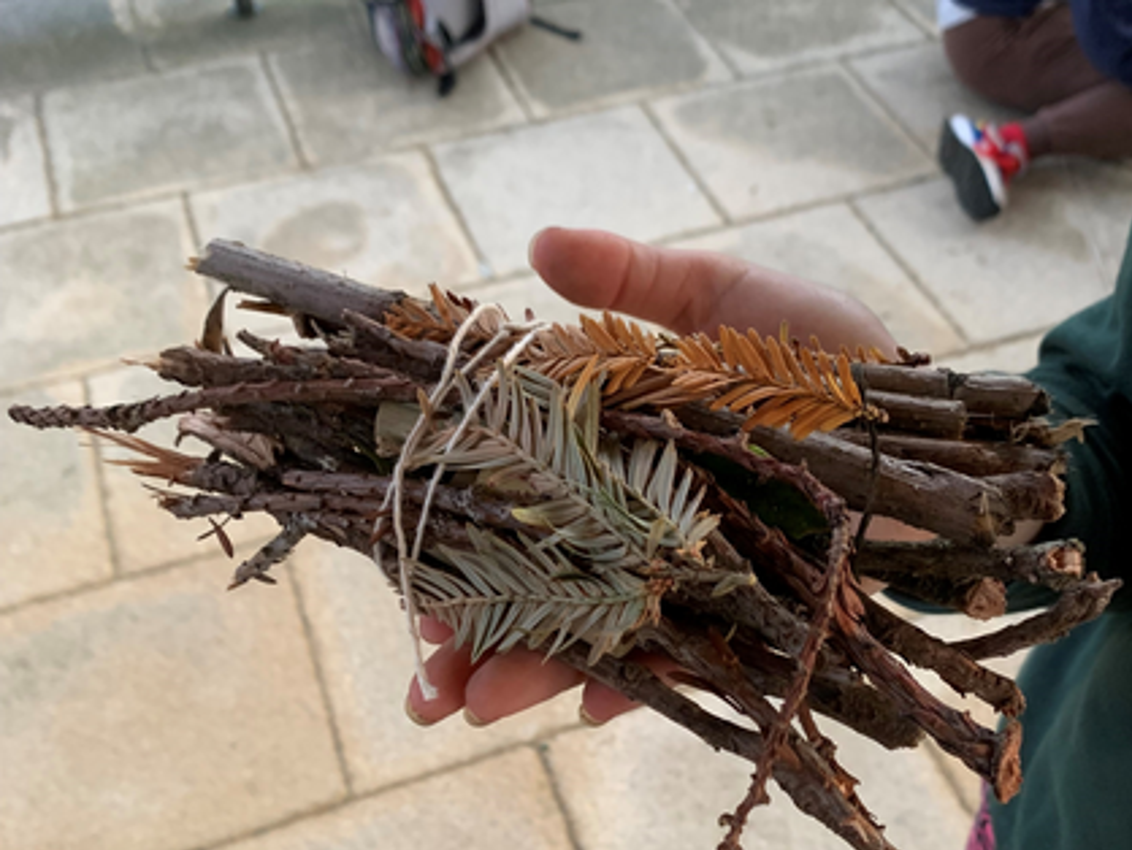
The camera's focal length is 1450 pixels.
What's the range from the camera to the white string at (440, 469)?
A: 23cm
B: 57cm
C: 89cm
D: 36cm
D: 36cm
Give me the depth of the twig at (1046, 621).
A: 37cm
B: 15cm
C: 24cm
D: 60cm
A: 37cm
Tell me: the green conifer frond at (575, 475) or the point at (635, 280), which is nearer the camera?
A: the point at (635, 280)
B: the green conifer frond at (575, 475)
B: the green conifer frond at (575, 475)
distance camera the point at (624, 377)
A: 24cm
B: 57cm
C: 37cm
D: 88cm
C: 37cm
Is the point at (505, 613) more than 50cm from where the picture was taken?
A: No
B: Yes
A: No
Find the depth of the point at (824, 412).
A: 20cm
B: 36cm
B: 36cm
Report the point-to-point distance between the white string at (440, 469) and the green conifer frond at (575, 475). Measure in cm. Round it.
3cm
